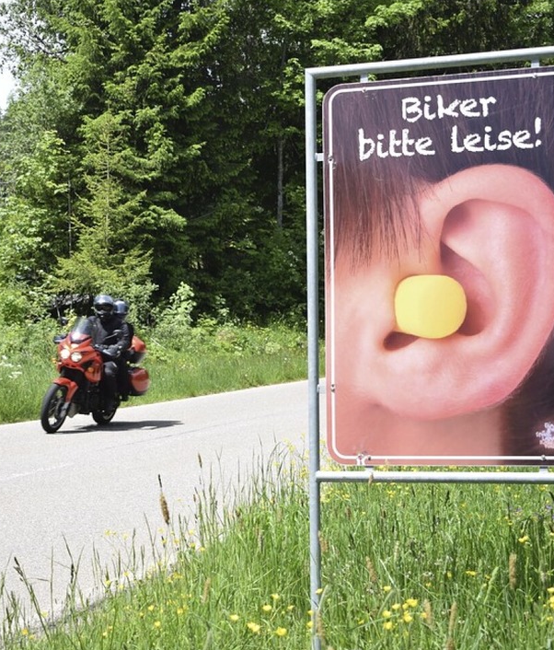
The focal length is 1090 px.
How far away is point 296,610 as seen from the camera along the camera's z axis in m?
4.21

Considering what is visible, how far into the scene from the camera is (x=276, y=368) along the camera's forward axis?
2314 centimetres

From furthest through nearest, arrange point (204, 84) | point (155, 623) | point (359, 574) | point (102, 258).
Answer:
point (204, 84)
point (102, 258)
point (359, 574)
point (155, 623)

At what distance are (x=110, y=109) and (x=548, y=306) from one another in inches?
1152

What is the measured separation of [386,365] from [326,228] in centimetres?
54

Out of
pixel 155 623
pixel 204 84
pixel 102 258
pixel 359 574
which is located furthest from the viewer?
pixel 204 84

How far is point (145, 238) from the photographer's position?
31.3 metres

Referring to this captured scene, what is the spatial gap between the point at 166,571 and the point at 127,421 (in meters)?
9.79

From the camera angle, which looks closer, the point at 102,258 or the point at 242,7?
the point at 102,258

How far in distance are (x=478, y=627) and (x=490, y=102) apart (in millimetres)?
1816

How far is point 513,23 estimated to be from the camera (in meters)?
40.6

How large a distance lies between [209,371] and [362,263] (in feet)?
56.2

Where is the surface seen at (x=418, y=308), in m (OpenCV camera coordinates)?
(0.51, -0.06, 3.95)

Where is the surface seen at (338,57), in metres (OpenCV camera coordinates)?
(2.04, -8.90, 36.22)

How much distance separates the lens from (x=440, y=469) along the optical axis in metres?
7.74

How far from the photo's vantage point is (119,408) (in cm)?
1615

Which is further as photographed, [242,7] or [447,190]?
[242,7]

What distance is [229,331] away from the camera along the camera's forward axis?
30.3 meters

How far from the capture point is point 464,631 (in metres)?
3.24

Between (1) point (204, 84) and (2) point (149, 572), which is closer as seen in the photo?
(2) point (149, 572)

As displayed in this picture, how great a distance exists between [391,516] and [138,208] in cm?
2625

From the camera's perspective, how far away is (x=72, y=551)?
21.5 feet

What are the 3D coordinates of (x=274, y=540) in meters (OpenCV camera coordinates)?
(-0.01, 0.95, 4.82)
